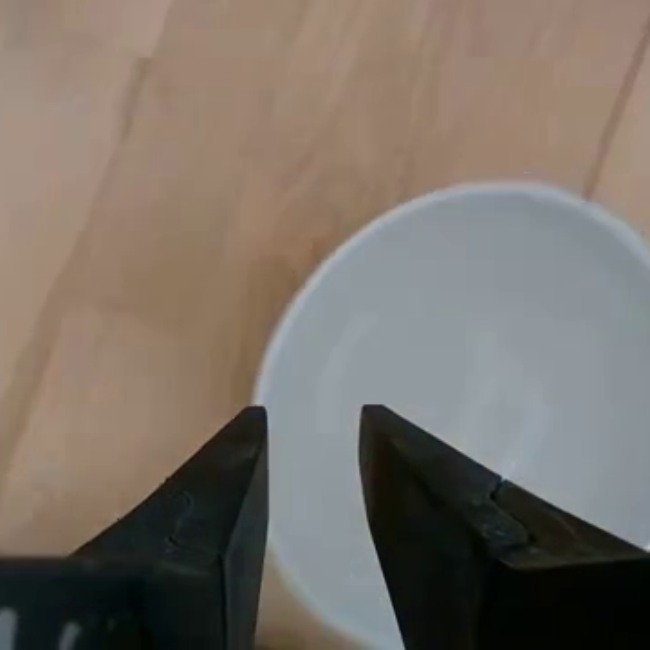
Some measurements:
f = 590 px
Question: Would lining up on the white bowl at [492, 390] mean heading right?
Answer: Yes.

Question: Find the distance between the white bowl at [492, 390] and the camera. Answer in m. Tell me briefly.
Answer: Depth: 0.257 metres.

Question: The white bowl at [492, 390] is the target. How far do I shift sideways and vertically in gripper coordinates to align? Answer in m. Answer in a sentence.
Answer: It's 0.088 metres right and 0.057 metres down in the gripper's frame.

